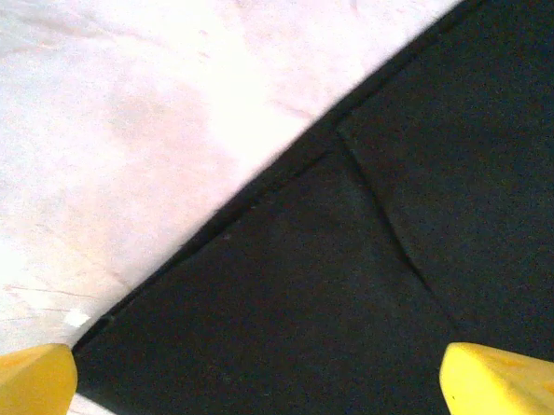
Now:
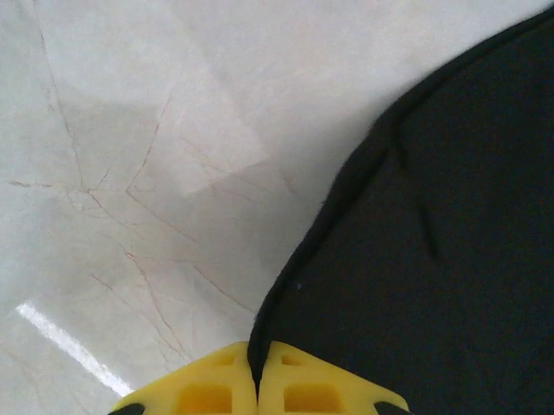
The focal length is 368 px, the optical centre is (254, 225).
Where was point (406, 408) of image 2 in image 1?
on the gripper
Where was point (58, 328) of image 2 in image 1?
out of view
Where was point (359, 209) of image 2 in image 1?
[233, 299]
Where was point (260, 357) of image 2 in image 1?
on the gripper
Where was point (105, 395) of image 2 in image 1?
out of view
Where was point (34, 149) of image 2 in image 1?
out of view
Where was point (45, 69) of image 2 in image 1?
out of view
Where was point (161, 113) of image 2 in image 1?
out of view
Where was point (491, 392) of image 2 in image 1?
out of view
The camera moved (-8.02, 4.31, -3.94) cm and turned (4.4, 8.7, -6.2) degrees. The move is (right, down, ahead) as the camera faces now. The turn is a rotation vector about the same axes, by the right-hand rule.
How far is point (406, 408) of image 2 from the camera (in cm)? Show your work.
Same point in image 1: it moves with the camera, so can't triangulate
Depth ≈ 6.2 cm
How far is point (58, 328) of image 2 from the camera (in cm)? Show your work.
Same point in image 1: out of view, so can't triangulate
Depth ≈ 13.7 cm
